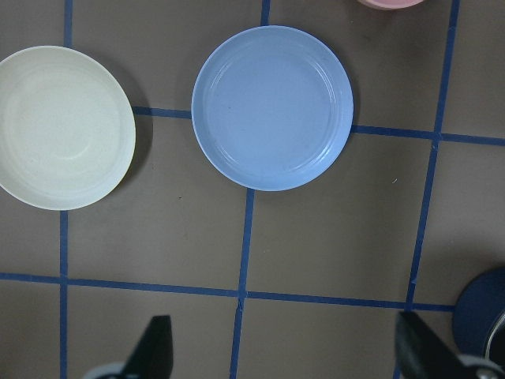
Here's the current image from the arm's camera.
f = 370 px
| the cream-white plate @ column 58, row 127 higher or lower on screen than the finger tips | higher |
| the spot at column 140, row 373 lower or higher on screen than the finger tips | lower |
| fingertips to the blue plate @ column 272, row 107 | 0.355 m |
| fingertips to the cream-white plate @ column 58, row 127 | 0.432 m |
